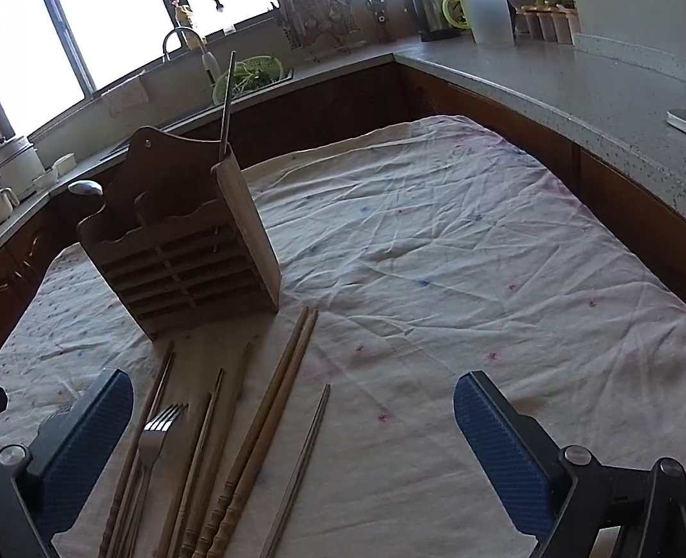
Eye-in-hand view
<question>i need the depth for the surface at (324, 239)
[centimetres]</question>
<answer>About 41.7 centimetres</answer>
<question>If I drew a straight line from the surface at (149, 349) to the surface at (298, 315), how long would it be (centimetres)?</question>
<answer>About 15.6 centimetres</answer>
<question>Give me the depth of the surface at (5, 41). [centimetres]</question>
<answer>About 132.9 centimetres</answer>
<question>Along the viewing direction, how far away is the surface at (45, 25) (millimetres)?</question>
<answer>About 1359 millimetres</answer>
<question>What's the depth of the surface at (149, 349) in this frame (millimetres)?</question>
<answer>About 350 millimetres</answer>
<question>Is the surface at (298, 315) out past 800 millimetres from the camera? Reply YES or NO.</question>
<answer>NO</answer>
